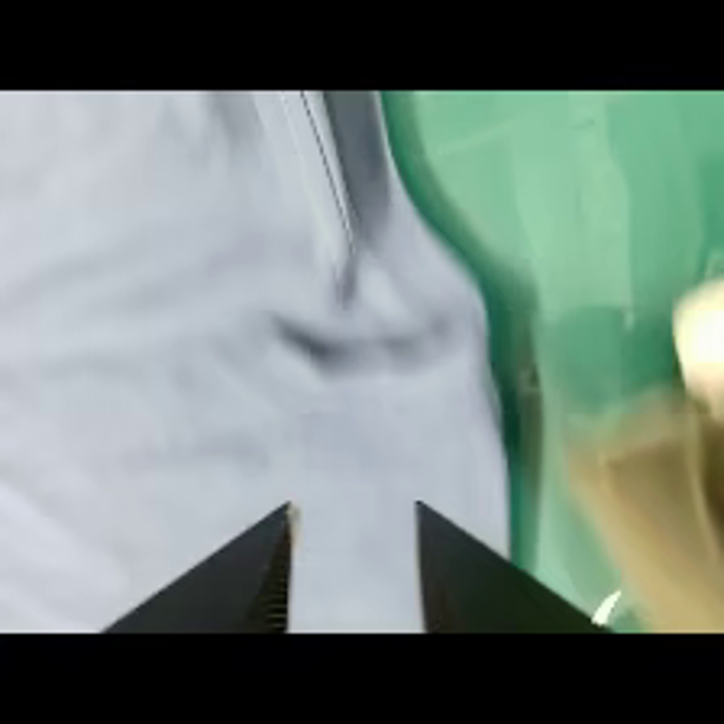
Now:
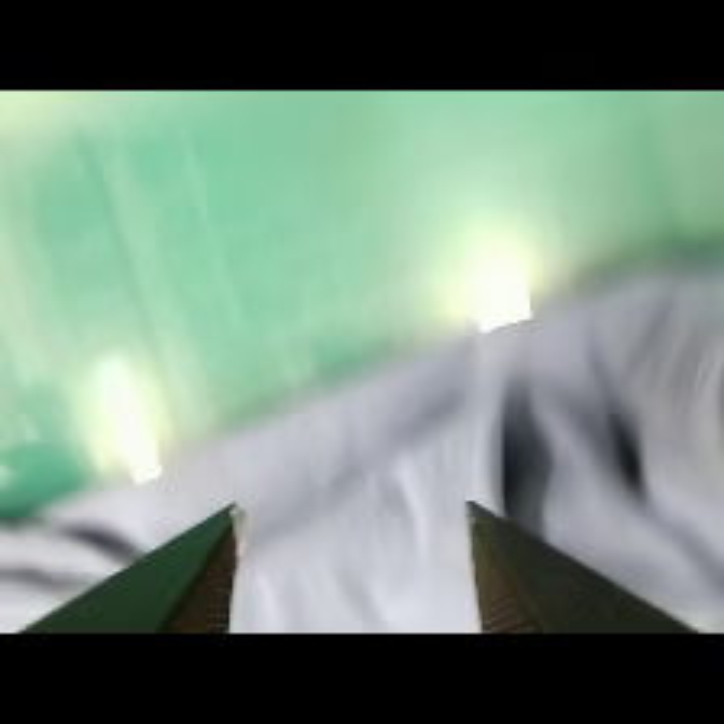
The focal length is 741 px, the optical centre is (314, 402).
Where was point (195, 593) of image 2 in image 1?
on the gripper
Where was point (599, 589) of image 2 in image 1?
on the gripper
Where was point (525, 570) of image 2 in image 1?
on the gripper
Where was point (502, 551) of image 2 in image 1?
on the gripper
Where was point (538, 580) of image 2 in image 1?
on the gripper
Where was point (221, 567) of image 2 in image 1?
on the gripper
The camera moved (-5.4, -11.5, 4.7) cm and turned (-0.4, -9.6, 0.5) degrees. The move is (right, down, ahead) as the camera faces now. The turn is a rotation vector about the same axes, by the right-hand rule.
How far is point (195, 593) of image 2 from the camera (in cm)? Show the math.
Same point in image 1: it moves with the camera, so can't triangulate
Depth ≈ 13.3 cm
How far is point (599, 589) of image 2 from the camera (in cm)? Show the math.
Same point in image 1: it moves with the camera, so can't triangulate
Depth ≈ 11.8 cm
